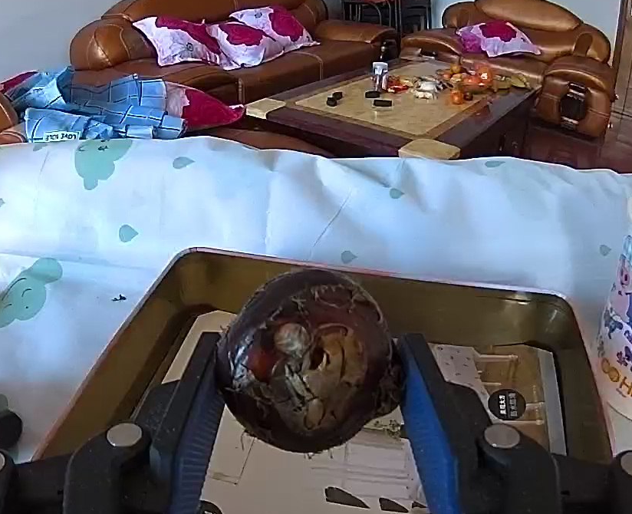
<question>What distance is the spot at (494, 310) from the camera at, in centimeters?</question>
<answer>Approximately 22.6 cm.</answer>
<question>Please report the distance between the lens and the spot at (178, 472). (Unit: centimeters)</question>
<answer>That's 7.3 cm.</answer>
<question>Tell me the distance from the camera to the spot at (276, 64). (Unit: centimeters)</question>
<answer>I'd estimate 247.5 cm.</answer>
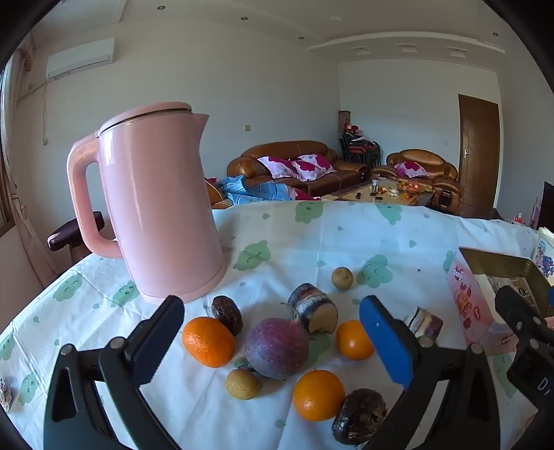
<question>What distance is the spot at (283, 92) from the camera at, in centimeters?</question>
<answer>Approximately 283.4 cm.</answer>
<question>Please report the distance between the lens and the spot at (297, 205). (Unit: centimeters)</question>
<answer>That's 34.8 cm.</answer>
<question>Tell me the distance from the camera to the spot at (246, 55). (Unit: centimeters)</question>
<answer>I'd estimate 219.8 cm.</answer>
